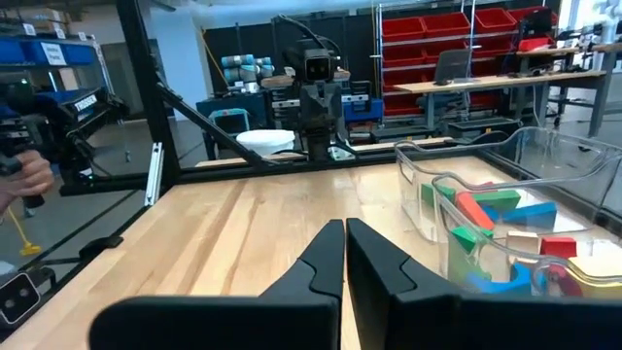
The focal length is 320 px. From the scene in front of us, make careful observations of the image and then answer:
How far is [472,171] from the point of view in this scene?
0.637 metres

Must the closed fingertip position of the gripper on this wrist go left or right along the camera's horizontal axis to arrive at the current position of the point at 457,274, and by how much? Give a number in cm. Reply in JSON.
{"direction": "right", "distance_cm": 13.9}

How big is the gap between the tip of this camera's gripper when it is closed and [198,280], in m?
0.342

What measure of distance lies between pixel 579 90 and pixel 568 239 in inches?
163.03

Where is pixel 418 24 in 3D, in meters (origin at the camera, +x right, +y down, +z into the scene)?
(1.255, -1.797, 3.741)

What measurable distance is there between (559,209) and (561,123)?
4.056 meters

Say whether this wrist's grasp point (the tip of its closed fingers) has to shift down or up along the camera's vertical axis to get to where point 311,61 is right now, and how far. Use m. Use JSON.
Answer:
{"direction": "up", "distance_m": 0.214}

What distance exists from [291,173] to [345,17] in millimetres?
3631

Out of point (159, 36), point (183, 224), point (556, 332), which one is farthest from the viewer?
point (159, 36)

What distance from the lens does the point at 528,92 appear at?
3.568m

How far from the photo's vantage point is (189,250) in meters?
0.464

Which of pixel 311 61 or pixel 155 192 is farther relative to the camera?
pixel 155 192

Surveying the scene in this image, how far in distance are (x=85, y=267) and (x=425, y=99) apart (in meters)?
3.598

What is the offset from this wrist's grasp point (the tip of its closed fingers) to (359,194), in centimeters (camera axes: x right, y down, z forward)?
(7.6, 1.7, 48.3)

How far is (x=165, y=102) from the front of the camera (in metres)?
0.700

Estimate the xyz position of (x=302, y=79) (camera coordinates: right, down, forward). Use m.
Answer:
(-0.018, -0.174, 0.570)

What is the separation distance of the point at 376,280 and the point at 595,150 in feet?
1.660

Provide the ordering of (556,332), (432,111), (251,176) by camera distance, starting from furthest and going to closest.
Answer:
(432,111) > (251,176) > (556,332)

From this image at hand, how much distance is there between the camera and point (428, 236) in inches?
17.11

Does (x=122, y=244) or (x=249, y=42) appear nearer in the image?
(x=122, y=244)

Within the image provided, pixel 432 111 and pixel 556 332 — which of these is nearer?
pixel 556 332

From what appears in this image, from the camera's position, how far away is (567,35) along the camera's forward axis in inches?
133.34

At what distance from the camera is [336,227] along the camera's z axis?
0.320 ft

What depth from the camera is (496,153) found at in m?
0.675

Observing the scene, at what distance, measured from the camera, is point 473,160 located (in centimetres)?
69.7

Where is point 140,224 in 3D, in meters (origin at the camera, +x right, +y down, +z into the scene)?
(-0.310, 0.087, 0.567)

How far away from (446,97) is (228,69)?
2391 millimetres
